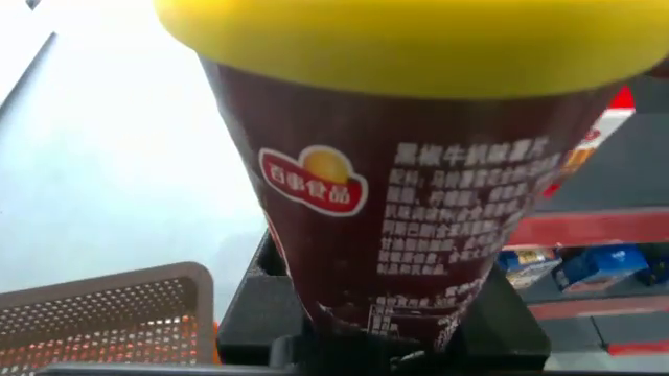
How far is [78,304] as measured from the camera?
0.39 m

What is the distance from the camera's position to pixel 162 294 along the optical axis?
0.41m

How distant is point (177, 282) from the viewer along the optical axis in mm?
400

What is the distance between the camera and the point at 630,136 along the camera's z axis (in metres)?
0.48
